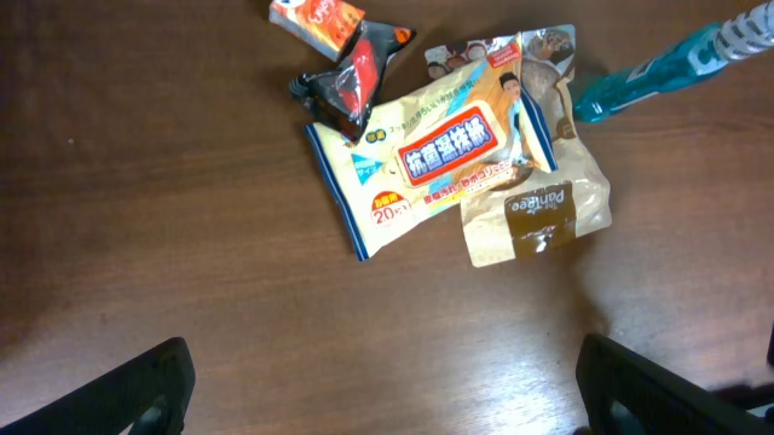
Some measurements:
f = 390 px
(1) Is the blue mouthwash bottle near 729,41 positioned less than 9 inches from the arm's fingertips? Answer yes or no.
Solution: No.
